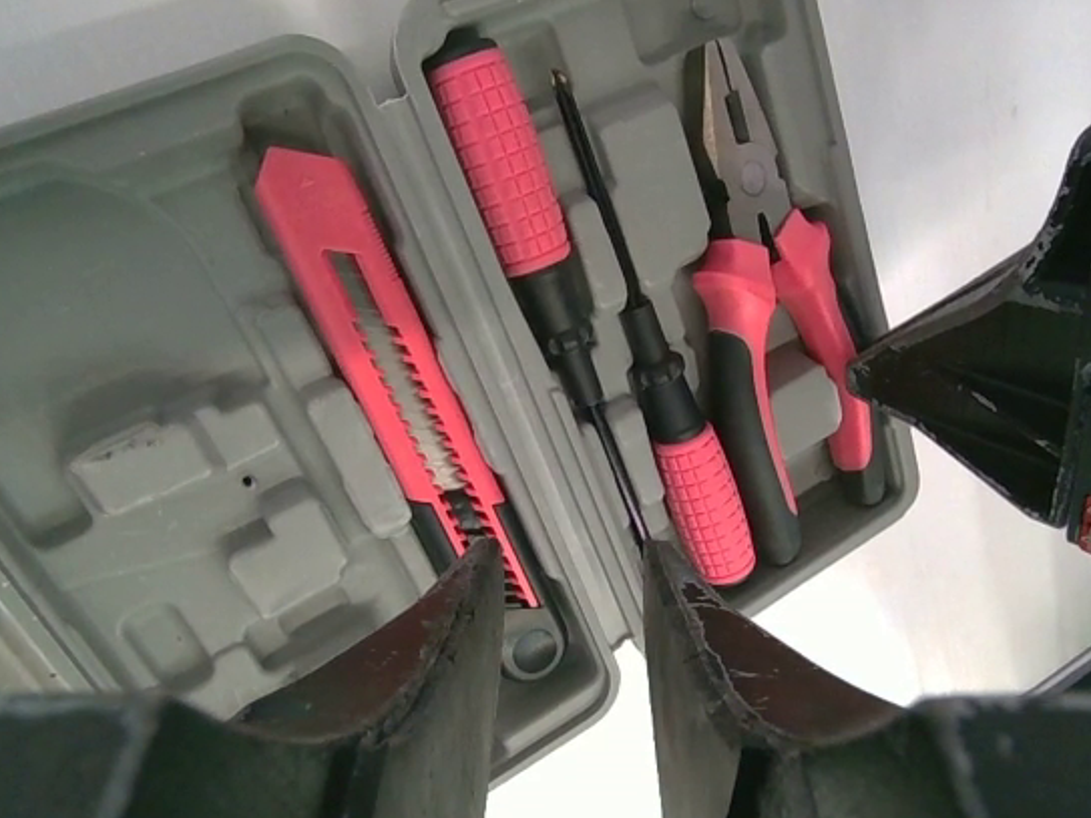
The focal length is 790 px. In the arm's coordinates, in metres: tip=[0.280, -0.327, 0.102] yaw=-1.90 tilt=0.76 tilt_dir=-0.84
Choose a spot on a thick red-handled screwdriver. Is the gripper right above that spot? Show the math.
Thick red-handled screwdriver: at (489, 125)
Where the gripper would land: (461, 478)
Offset right in the image ≈ 0.008 m
Offset up in the image ≈ 0.088 m
Image right, in the arm's axes = (cos(yaw), sin(yaw)) = (cos(-1.90), sin(-1.90)) = (-0.323, -0.946)
Image up, in the arm's axes = (-sin(yaw), cos(yaw)) = (0.946, -0.323)
Move = offset right × image right + offset up × image up = 0.008 × (-0.323, -0.946) + 0.088 × (0.946, -0.323) = (0.081, -0.036) m
New position = tip + move = (0.280, -0.327) + (0.081, -0.036) = (0.361, -0.363) m
Length of the move = √(0.081² + (-0.036)²) = 0.089 m
Lined up (within 0.02 m)? 0.089 ≥ 0.02, so no
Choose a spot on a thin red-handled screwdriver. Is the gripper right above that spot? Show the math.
Thin red-handled screwdriver: at (704, 501)
Where the gripper would land: (461, 478)
Offset right in the image ≈ 0.075 m
Offset up in the image ≈ -0.015 m
Image right, in the arm's axes = (cos(yaw), sin(yaw)) = (cos(-1.90), sin(-1.90)) = (-0.323, -0.946)
Image up, in the arm's axes = (-sin(yaw), cos(yaw)) = (0.946, -0.323)
Move = offset right × image right + offset up × image up = 0.075 × (-0.323, -0.946) + (-0.015) × (0.946, -0.323) = (-0.038, -0.066) m
New position = tip + move = (0.280, -0.327) + (-0.038, -0.066) = (0.242, -0.393) m
Length of the move = √((-0.038)² + (-0.066)²) = 0.076 m
Lined up (within 0.02 m)? 0.076 ≥ 0.02, so no
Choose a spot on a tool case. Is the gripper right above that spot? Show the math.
Tool case: at (177, 513)
Where the gripper would land: (461, 478)
Offset right in the image ≈ -0.071 m
Offset up in the image ≈ -0.003 m
Image right, in the arm's axes = (cos(yaw), sin(yaw)) = (cos(-1.90), sin(-1.90)) = (-0.323, -0.946)
Image up, in the arm's axes = (-sin(yaw), cos(yaw)) = (0.946, -0.323)
Move = offset right × image right + offset up × image up = -0.071 × (-0.323, -0.946) + (-0.003) × (0.946, -0.323) = (0.020, 0.068) m
New position = tip + move = (0.280, -0.327) + (0.020, 0.068) = (0.300, -0.259) m
Length of the move = √(0.020² + 0.068²) = 0.071 m
Lined up (within 0.02 m)? 0.071 ≥ 0.02, so no
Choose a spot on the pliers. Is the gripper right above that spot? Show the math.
Pliers: at (766, 256)
Where the gripper would land: (461, 478)
Offset right in the image ≈ 0.092 m
Offset up in the image ≈ 0.058 m
Image right, in the arm's axes = (cos(yaw), sin(yaw)) = (cos(-1.90), sin(-1.90)) = (-0.323, -0.946)
Image up, in the arm's axes = (-sin(yaw), cos(yaw)) = (0.946, -0.323)
Move = offset right × image right + offset up × image up = 0.092 × (-0.323, -0.946) + 0.058 × (0.946, -0.323) = (0.025, -0.106) m
New position = tip + move = (0.280, -0.327) + (0.025, -0.106) = (0.305, -0.433) m
Length of the move = √(0.025² + (-0.106)²) = 0.109 m
Lined up (within 0.02 m)? 0.109 ≥ 0.02, so no
